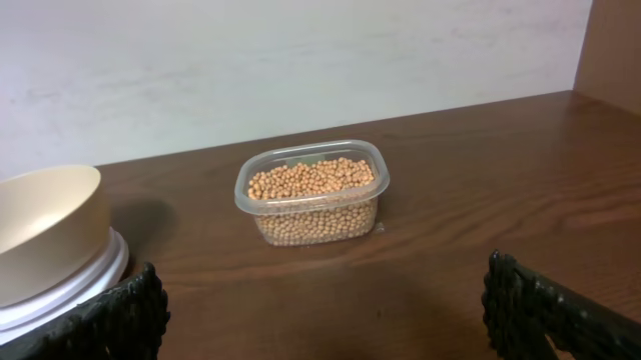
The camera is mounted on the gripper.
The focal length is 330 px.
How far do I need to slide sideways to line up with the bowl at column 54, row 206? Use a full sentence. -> With respect to the gripper tips, the lateral displacement of the bowl at column 54, row 206 is 30.5 cm left.
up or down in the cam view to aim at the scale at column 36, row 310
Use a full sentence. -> For pointing at the scale at column 36, row 310, the required shift in the wrist image is down.
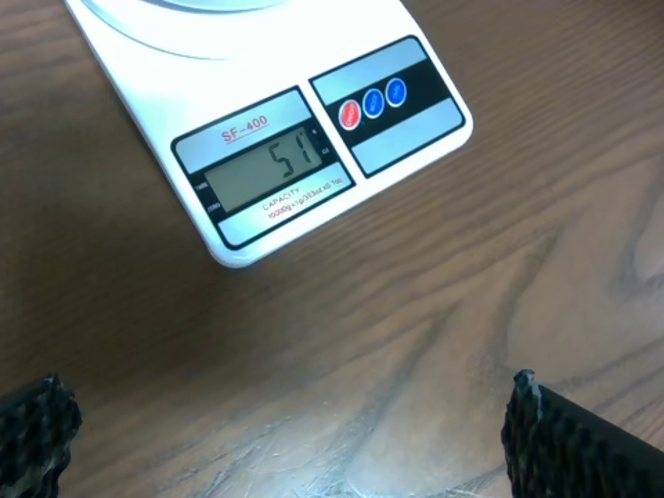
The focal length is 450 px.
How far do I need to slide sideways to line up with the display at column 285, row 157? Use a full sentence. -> With respect to the gripper tips, the lateral displacement of the display at column 285, row 157 is 0.3 cm left.
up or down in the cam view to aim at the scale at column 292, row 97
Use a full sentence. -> For pointing at the scale at column 292, row 97, the required shift in the wrist image is up.
